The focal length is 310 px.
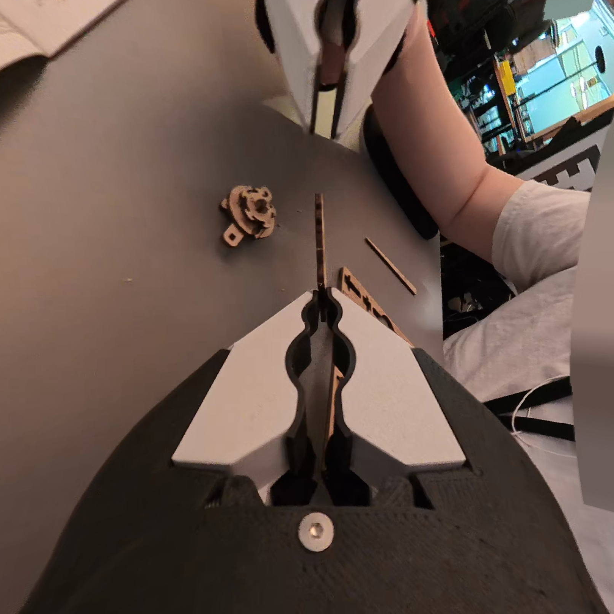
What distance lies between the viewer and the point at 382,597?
41 millimetres

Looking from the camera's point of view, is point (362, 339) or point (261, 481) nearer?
point (261, 481)

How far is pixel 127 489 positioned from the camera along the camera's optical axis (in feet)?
0.20

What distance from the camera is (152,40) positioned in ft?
0.58

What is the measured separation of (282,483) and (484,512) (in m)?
0.13

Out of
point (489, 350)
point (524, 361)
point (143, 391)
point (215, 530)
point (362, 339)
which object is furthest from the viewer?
point (489, 350)

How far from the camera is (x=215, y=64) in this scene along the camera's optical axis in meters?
0.21

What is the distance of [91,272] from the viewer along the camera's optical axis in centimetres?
12.7

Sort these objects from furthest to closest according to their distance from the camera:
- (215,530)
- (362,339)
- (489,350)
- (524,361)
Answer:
1. (489,350)
2. (524,361)
3. (362,339)
4. (215,530)

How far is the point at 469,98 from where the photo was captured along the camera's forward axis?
4.23 meters

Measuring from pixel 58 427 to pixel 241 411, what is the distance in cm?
7.6

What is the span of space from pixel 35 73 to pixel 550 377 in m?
0.41

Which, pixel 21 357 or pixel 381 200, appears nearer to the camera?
pixel 21 357

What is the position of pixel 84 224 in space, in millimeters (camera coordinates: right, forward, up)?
(-87, 130, 32)

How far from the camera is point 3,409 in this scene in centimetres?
10.0

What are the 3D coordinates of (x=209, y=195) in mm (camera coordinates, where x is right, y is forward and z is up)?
(-52, 178, 61)

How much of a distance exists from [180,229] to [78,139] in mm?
50

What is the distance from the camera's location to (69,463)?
10.6 centimetres

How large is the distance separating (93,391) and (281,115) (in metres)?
0.23

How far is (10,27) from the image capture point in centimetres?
12.4

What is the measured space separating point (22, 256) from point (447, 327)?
1.80 m

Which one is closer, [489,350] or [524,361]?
[524,361]

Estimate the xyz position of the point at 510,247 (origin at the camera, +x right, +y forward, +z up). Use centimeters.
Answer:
(25.0, 35.7, 7.1)
